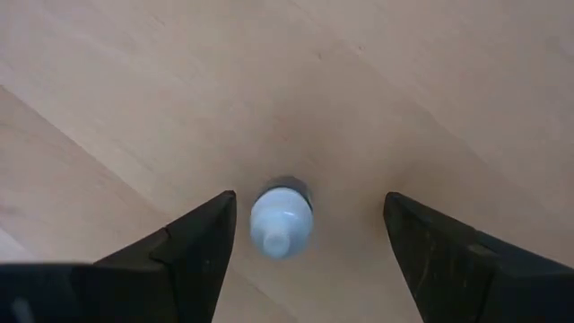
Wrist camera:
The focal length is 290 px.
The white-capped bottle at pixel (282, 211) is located 2.9 cm from the end effector's fingertips.
